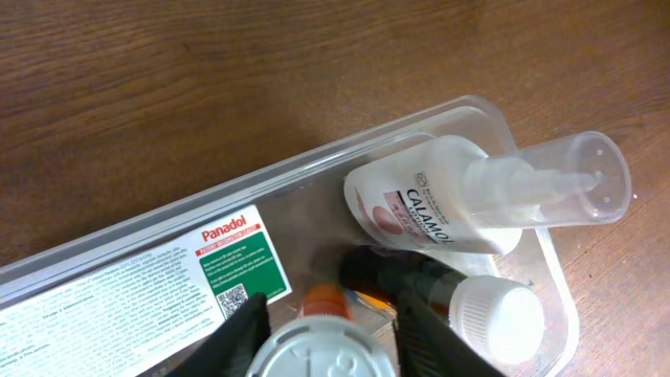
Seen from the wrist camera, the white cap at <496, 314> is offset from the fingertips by 5.9 cm to the right.
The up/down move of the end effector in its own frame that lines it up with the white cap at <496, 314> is 2.3 cm down.
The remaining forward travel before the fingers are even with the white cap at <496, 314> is 1.9 cm.
